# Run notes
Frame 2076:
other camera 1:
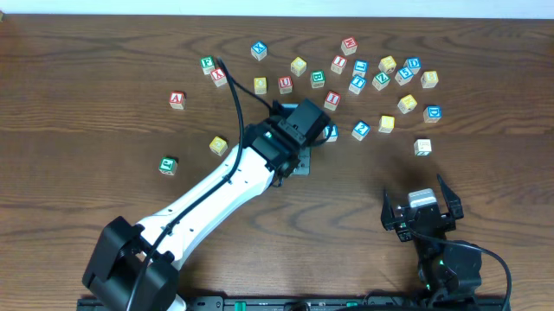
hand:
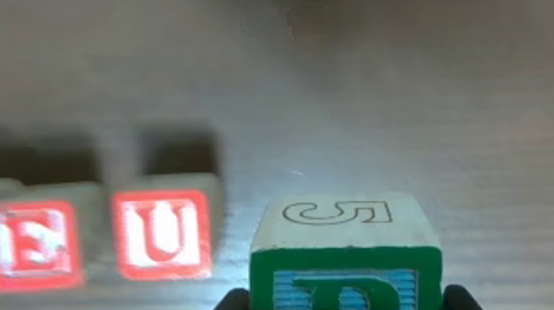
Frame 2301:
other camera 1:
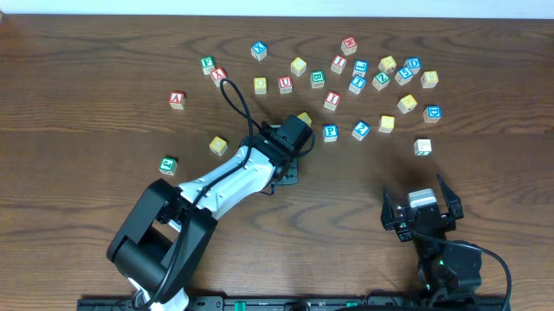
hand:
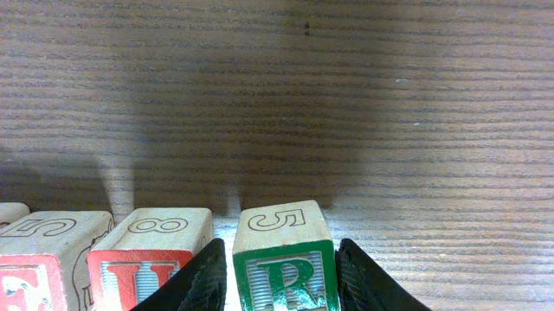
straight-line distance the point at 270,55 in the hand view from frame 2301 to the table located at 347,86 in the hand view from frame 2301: 3.0 centimeters.
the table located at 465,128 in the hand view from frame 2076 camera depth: 21.0 centimeters.
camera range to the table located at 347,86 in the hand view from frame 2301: 10.2 centimeters.
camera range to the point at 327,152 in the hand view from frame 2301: 10.7 centimeters.
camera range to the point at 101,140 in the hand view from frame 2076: 21.9 centimeters.
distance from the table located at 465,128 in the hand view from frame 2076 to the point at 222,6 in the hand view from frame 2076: 10.6 centimeters.
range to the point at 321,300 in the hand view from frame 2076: 8.3 centimeters.
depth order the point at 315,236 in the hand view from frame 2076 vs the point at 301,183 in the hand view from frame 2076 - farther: The point at 301,183 in the hand view from frame 2076.
